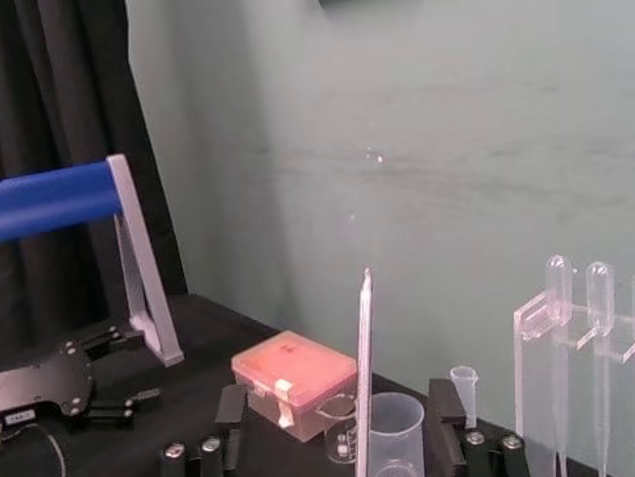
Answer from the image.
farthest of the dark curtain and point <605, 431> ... The dark curtain
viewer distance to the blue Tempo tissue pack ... Not found
